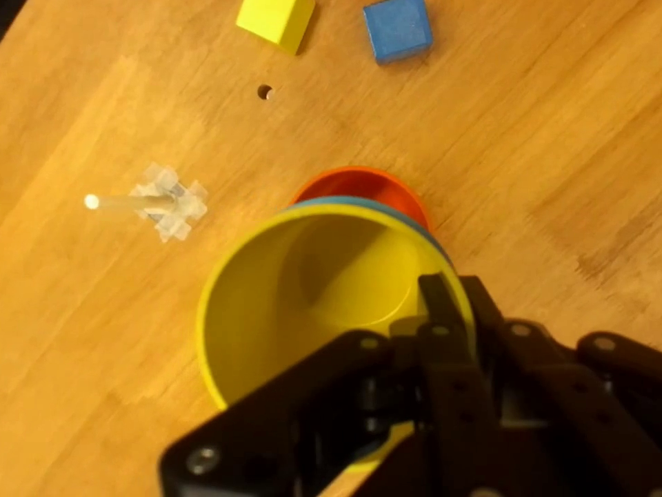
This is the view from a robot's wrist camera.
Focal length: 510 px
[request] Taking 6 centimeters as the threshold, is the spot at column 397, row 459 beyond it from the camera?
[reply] yes
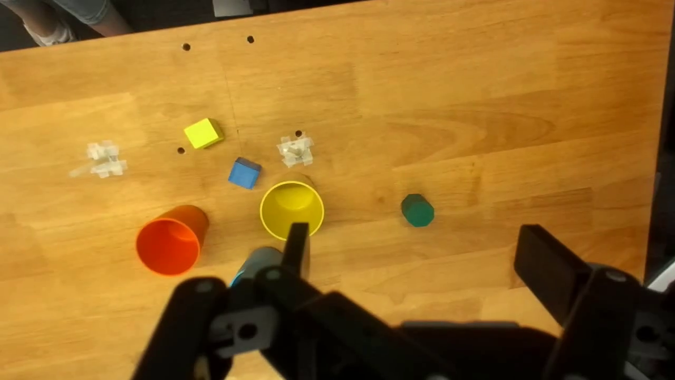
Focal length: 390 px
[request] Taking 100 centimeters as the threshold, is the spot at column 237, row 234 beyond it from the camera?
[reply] no
